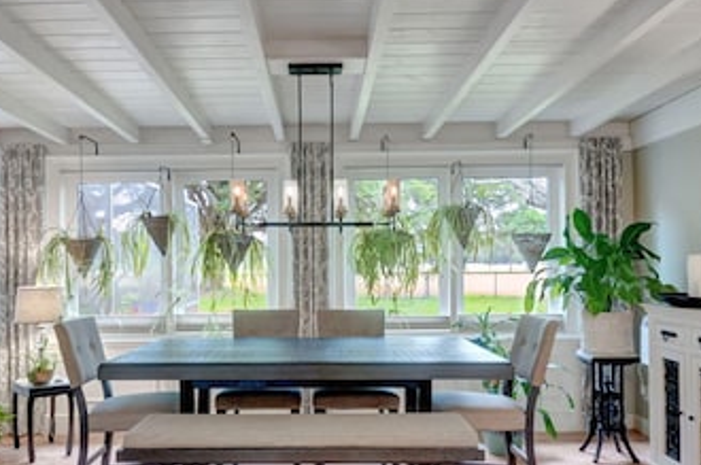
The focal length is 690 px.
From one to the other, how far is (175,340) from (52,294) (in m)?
1.25

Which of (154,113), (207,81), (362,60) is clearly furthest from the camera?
(154,113)

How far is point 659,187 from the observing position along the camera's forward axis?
16.9 ft

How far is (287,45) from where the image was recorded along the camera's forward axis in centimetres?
334

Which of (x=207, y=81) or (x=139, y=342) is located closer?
(x=207, y=81)

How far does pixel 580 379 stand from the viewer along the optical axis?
5410 millimetres

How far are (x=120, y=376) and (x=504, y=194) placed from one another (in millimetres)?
3548

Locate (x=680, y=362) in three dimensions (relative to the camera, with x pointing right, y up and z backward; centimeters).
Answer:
(179, -71, -384)

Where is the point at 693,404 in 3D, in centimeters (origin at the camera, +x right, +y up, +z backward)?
(180, -91, -371)

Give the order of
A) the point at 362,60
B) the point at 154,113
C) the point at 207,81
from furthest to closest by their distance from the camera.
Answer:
the point at 154,113 > the point at 207,81 > the point at 362,60

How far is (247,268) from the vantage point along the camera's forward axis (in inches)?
210

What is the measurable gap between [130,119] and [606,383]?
13.0ft

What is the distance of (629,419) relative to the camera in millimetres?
5443

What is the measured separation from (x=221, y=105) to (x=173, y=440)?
2.64m

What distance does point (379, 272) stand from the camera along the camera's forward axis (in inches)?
204

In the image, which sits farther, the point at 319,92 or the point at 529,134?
the point at 529,134

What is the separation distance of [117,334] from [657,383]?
3.84 meters

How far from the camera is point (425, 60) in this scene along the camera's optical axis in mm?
3796

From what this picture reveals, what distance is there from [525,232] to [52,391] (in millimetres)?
3588

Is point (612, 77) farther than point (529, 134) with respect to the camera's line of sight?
No

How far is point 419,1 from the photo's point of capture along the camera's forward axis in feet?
9.68

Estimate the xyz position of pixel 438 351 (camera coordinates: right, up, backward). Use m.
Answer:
(0.44, -0.60, -3.50)

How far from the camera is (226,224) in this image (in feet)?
17.2
